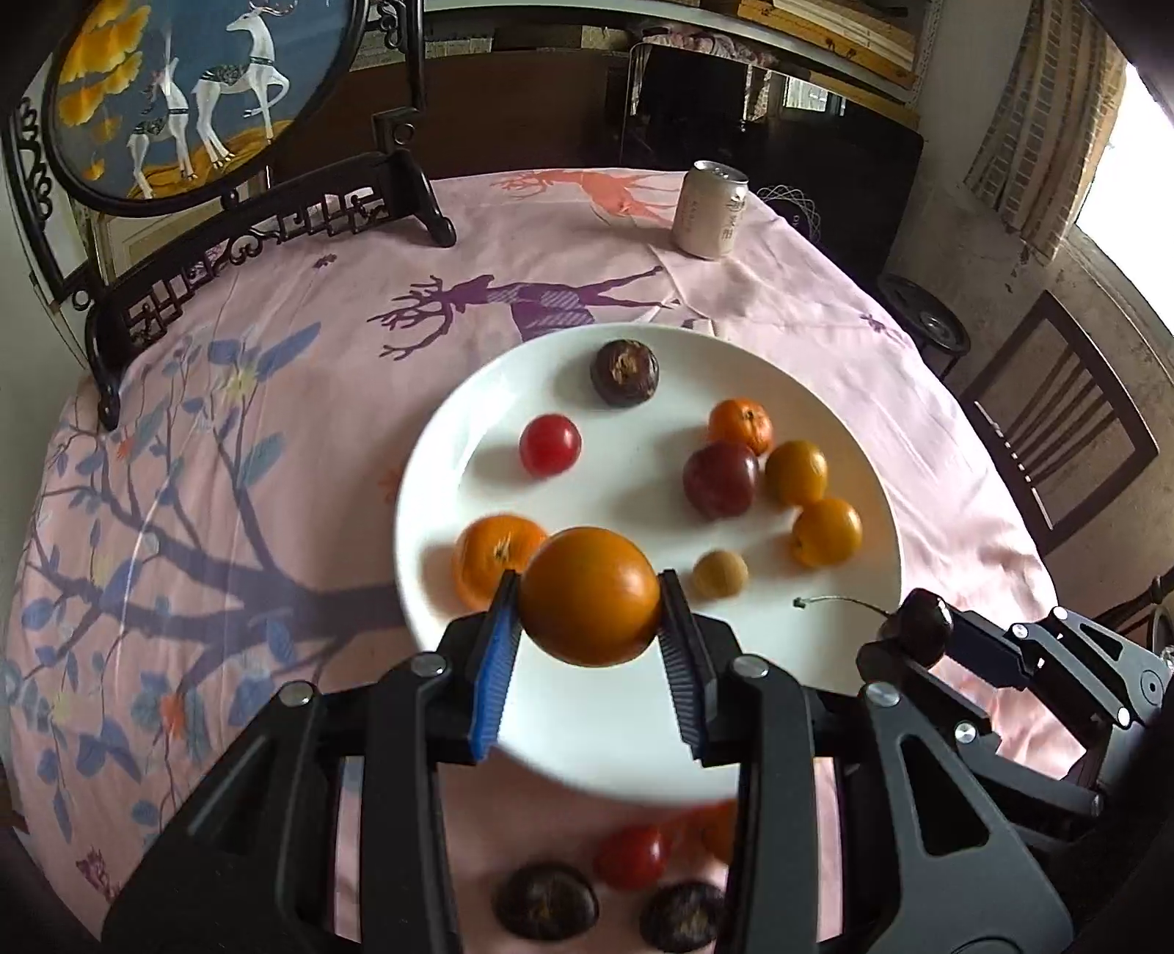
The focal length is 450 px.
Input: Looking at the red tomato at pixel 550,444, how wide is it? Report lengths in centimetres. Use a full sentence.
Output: To grasp the red tomato at pixel 550,444, the gripper must open about 3.2 centimetres.
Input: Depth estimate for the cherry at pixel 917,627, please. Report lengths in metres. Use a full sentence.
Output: The estimated depth of the cherry at pixel 917,627 from the camera is 0.108 metres.
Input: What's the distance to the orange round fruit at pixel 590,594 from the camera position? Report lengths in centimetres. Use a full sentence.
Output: In camera coordinates, the orange round fruit at pixel 590,594 has a depth of 10.0 centimetres.
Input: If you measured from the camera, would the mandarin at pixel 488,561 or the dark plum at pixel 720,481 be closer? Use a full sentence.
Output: In the depth comparison of the mandarin at pixel 488,561 and the dark plum at pixel 720,481, the closer one is the mandarin.
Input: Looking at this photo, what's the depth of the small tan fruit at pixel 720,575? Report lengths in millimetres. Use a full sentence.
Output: The distance from the camera to the small tan fruit at pixel 720,575 is 191 millimetres.
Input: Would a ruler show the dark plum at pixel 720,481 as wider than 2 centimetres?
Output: yes
